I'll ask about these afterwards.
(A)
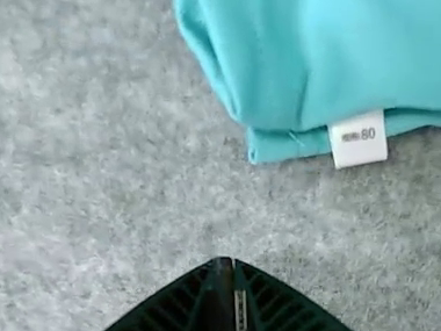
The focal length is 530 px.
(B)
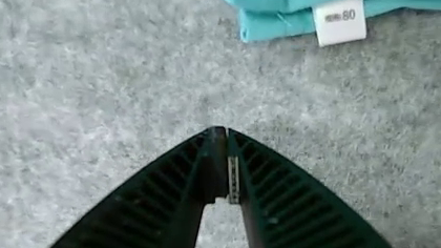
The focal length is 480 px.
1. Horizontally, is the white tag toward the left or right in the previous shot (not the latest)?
Right
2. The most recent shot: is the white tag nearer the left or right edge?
Right
